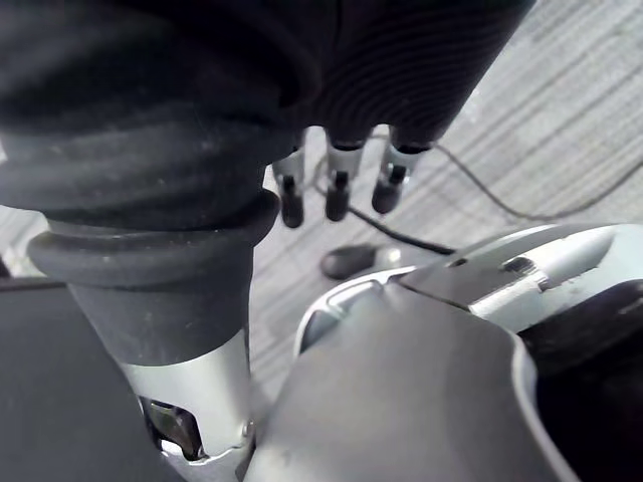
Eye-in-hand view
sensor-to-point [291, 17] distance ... 4.3 centimeters
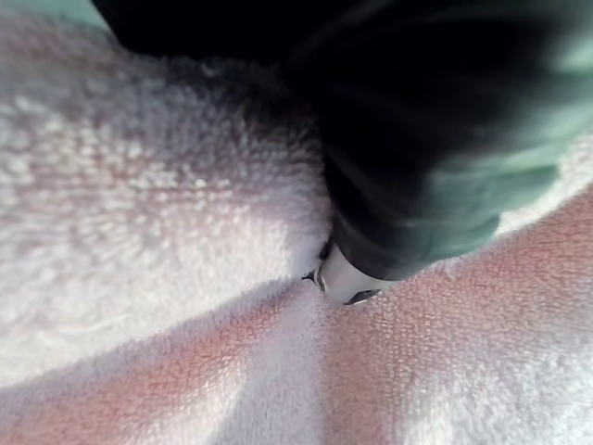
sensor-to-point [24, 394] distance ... 7.6 centimeters
